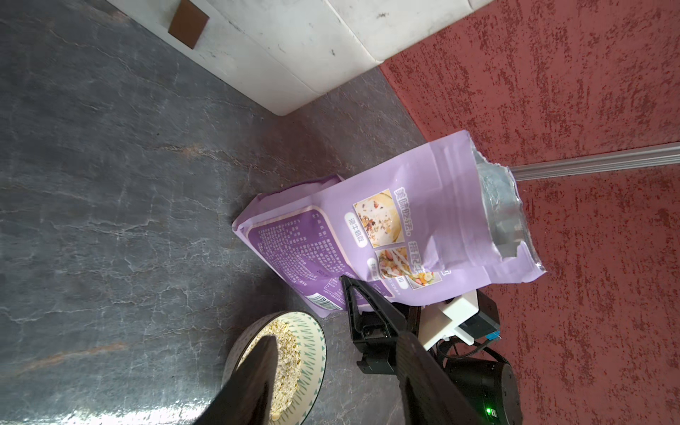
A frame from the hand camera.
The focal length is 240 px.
- So how far away from us is point [377, 177] in this picture, in m?
- 0.170 m from the camera.
- So how far away from us is the breakfast bowl at [311, 340] in this picture, in m?
- 0.281 m from the camera.
- So how far away from us is point [223, 225] in this picture, in m?
- 0.258 m from the camera.
- So how far away from us is point [398, 163] in this picture, in m?
- 0.162 m from the camera.
- So how far away from us is point [174, 382] in this picture, in m?
- 0.219 m from the camera.
